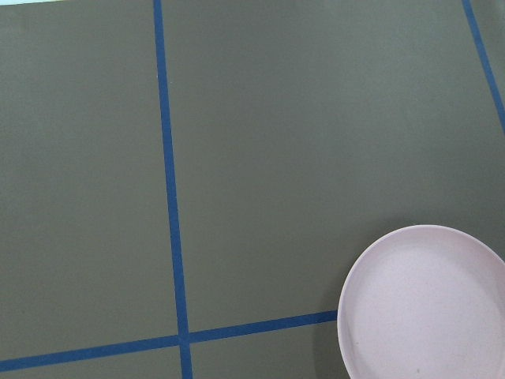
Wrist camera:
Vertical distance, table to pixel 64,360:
0 in.
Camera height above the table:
15 in.
